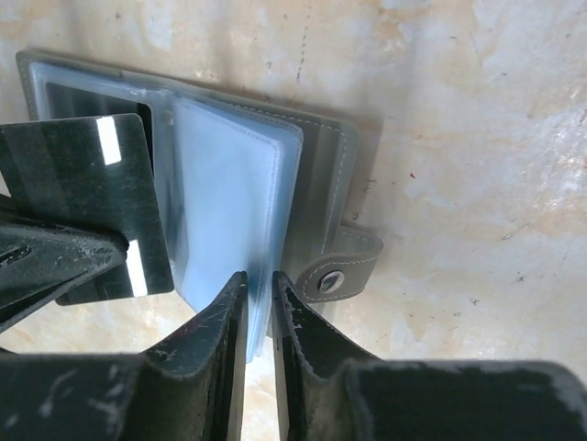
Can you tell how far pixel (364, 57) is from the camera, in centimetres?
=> 13.1 centimetres
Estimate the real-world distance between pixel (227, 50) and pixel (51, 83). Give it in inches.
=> 3.3 inches
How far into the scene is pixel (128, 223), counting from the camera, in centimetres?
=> 16.1 centimetres
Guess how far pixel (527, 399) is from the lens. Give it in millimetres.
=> 32 millimetres
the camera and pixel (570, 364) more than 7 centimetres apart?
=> Yep
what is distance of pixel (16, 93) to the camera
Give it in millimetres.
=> 189 millimetres
